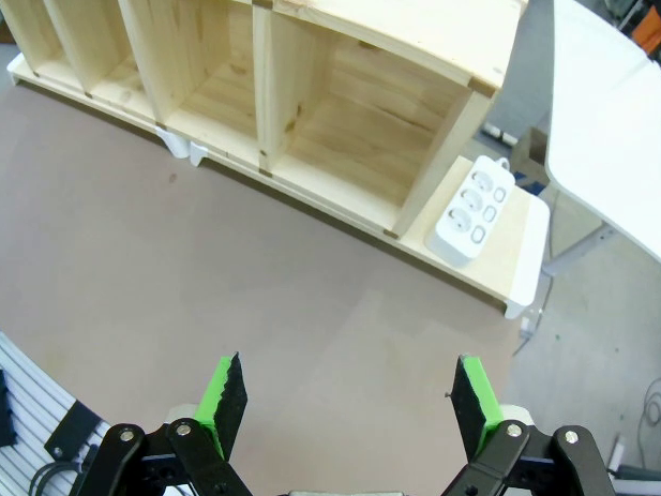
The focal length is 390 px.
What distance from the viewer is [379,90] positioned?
21.30 inches

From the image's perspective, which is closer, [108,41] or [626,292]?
[108,41]

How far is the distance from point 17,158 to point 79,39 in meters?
0.273

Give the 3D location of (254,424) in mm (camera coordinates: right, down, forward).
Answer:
(-97, 225, 453)

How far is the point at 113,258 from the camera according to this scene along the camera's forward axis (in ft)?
1.676

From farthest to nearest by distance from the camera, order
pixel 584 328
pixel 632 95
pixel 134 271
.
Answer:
1. pixel 584 328
2. pixel 632 95
3. pixel 134 271

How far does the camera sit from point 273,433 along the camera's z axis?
1.481ft

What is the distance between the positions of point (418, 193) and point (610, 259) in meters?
1.931

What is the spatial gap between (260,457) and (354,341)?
0.200m

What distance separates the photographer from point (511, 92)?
208.5cm

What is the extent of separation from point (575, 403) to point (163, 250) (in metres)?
1.739

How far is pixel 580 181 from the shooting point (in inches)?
28.10

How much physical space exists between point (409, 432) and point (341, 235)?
297 mm

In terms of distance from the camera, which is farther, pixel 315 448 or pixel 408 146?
pixel 408 146

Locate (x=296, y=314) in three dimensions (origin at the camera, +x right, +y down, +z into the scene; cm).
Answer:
(-4.6, 9.0, 51.7)

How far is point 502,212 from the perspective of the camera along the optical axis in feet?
1.849

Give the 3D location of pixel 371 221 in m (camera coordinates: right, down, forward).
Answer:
(0.054, -0.035, 0.509)

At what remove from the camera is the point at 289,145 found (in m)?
0.536

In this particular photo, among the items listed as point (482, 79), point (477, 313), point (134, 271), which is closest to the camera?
point (482, 79)

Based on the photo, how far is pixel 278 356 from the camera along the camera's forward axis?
0.492 metres

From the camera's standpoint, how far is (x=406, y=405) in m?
0.486

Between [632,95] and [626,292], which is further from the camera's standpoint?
[626,292]

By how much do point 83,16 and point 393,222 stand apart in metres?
0.577
